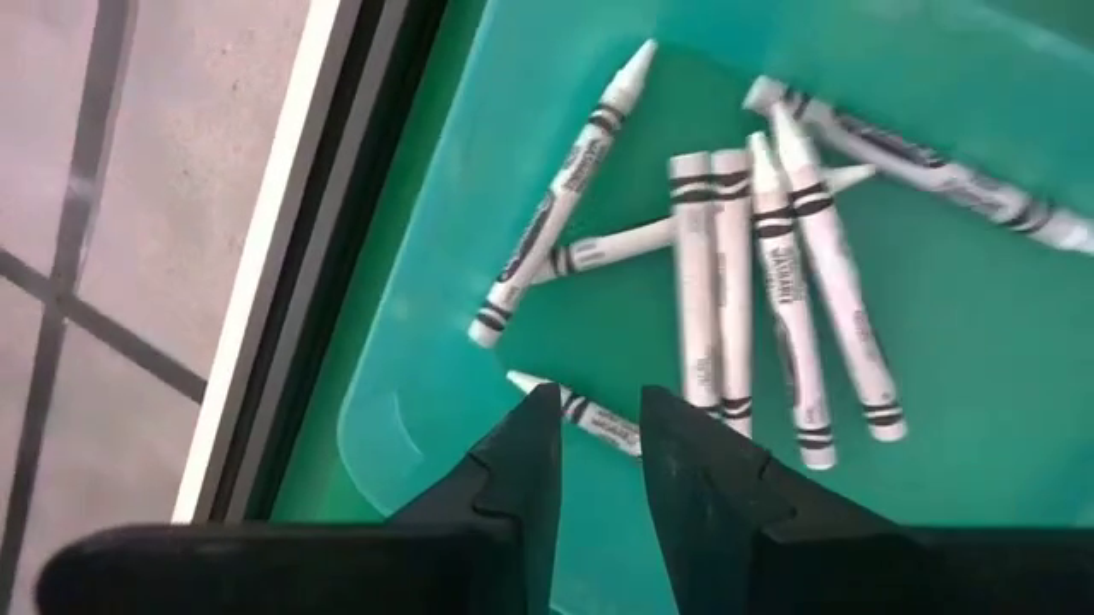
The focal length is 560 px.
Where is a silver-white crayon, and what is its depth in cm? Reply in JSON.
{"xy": [621, 94], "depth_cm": 14.2}
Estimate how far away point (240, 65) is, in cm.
108.4
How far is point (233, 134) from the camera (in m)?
1.119
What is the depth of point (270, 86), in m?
1.075
